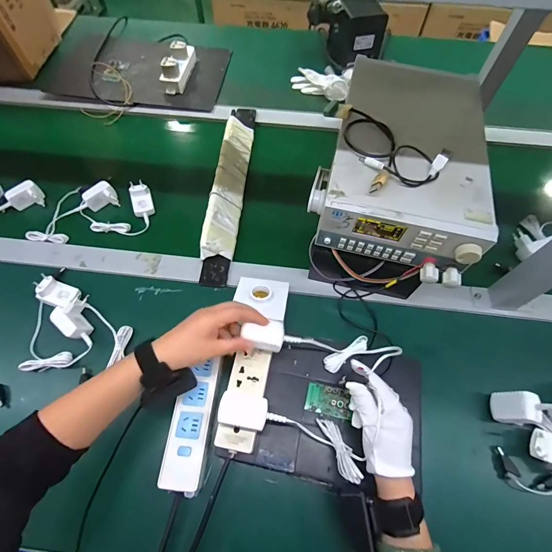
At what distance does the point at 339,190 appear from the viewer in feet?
1.38

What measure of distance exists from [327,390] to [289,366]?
67mm

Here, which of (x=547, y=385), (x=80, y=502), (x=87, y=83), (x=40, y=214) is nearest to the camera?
(x=80, y=502)

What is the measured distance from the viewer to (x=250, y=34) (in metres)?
0.97

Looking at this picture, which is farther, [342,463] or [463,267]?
[463,267]

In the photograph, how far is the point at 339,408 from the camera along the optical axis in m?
0.46

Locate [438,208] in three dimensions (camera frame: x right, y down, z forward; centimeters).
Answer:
(20.9, -8.7, 41.4)

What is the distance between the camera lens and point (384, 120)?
585 millimetres

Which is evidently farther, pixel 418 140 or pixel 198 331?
pixel 418 140

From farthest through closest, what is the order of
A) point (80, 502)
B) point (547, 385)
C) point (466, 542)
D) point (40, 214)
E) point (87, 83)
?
point (87, 83)
point (40, 214)
point (547, 385)
point (466, 542)
point (80, 502)

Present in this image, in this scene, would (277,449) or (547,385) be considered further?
(547,385)

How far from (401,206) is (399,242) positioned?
50mm

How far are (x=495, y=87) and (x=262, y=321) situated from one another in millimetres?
682

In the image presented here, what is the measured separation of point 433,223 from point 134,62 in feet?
2.97

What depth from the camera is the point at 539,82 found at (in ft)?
3.12

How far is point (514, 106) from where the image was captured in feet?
3.32

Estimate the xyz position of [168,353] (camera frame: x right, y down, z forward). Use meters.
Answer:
(-0.130, 0.094, 0.390)

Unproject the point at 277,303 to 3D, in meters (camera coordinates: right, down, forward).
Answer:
(0.003, 0.045, 0.522)

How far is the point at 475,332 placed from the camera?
26.01 inches

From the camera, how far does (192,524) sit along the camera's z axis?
425 millimetres

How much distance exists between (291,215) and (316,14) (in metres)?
0.57

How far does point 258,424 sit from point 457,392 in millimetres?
364

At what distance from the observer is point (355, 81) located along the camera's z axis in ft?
1.87
